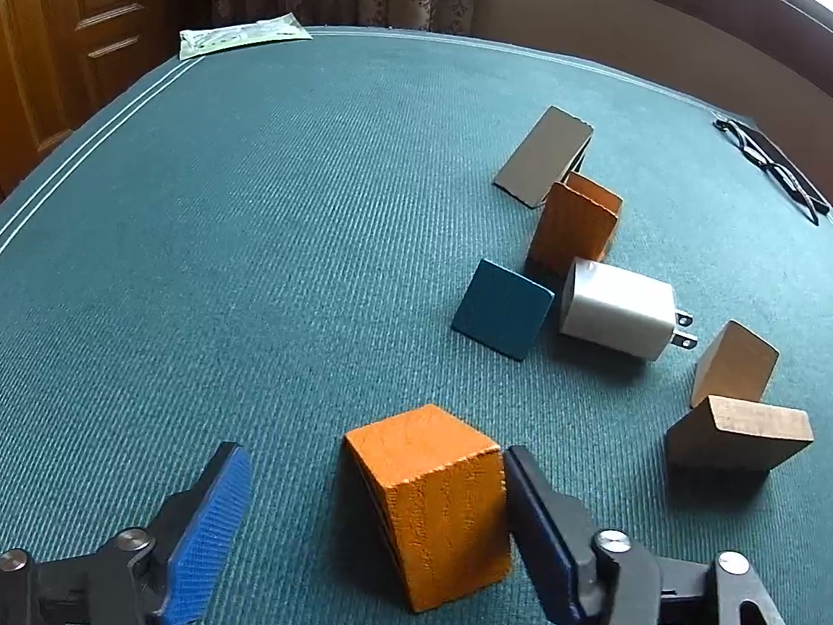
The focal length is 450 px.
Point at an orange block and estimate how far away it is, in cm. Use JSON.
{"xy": [433, 474], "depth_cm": 9.3}
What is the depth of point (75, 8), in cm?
63.2
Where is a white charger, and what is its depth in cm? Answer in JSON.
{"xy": [614, 307], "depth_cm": 13.9}
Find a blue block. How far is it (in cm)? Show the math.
Pixel: (501, 310)
Endpoints: (466, 292), (540, 327)
Span in the image = sqrt((540 - 466)**2 + (327 - 292)**2) = 82 px
Actual span ~ 2.9 cm
Distance = focal length * actual span / span in the image = 450 * 2.9 / 82 = 15.9 cm
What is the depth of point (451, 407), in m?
0.138
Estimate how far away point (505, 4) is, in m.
0.679
